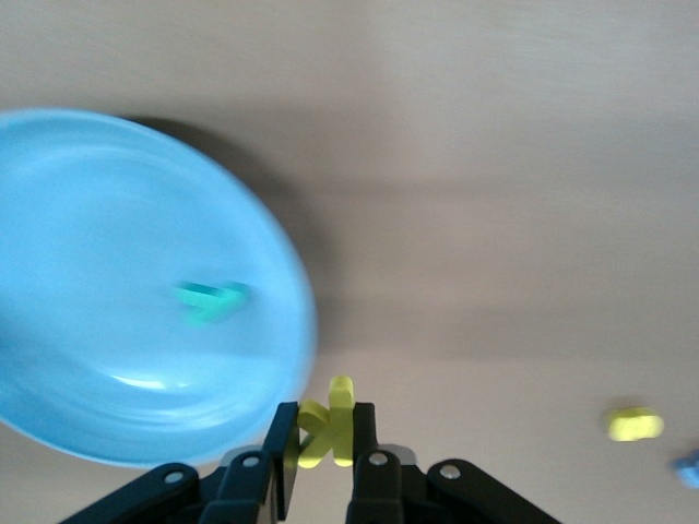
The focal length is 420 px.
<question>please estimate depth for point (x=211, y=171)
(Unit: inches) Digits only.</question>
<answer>7.2</answer>
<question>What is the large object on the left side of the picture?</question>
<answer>A round blue plate or shallow bowl</answer>
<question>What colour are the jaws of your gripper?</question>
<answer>The jaws of your gripper are black.</answer>
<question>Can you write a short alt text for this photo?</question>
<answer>A robot gripper holds a small yellow piece beside a round blue dish on a pale surface, with other small pieces nearby.</answer>
